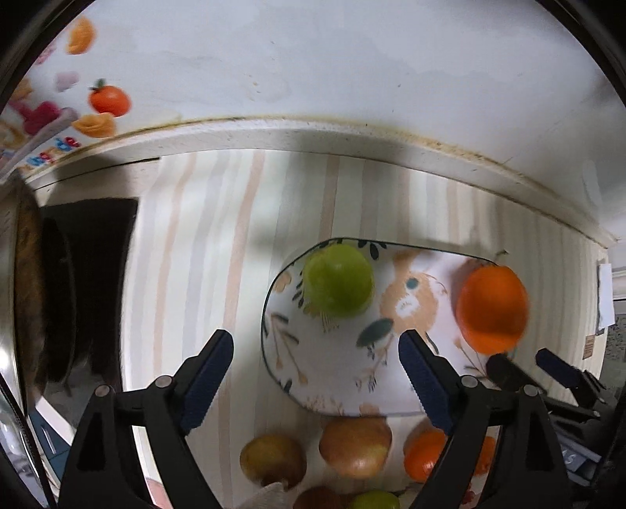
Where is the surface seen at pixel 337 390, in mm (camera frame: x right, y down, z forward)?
(21, 113, 196)

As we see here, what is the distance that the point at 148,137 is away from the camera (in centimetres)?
20.1

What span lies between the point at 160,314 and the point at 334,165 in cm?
24.4

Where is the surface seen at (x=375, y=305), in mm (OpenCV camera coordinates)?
(55, 37, 213)

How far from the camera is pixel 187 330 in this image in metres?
0.213

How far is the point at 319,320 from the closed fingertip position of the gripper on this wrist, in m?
0.081

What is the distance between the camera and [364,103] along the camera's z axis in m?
0.172

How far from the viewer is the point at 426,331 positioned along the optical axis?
211 mm

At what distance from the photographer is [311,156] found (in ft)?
0.783

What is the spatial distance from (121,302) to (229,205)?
17.6 cm

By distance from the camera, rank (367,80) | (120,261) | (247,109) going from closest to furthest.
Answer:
1. (367,80)
2. (247,109)
3. (120,261)

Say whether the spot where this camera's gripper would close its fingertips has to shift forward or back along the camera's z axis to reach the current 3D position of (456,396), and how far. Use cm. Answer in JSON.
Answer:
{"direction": "back", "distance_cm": 6.8}

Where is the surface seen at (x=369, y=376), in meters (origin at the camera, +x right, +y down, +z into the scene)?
(0.051, 0.104, 0.204)

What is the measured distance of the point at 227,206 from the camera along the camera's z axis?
0.755 feet

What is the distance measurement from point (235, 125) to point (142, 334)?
0.801 ft

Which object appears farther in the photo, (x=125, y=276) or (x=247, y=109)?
(x=125, y=276)

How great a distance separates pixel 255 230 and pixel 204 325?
107 millimetres

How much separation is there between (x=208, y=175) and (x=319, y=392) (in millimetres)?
247

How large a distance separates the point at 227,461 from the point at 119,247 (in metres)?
0.282

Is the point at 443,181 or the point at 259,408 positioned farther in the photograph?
the point at 443,181

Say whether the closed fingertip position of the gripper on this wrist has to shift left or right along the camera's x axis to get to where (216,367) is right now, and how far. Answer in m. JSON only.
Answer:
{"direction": "left", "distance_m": 0.042}

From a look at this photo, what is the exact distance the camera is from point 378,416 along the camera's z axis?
179 mm

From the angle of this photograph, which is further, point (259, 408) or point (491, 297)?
point (259, 408)

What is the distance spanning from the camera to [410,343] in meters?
0.098

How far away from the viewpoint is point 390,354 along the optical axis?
0.682 feet

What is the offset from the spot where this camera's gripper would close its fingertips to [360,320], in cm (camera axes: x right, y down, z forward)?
(4.2, 1.5, 8.1)

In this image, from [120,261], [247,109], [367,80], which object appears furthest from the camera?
[120,261]
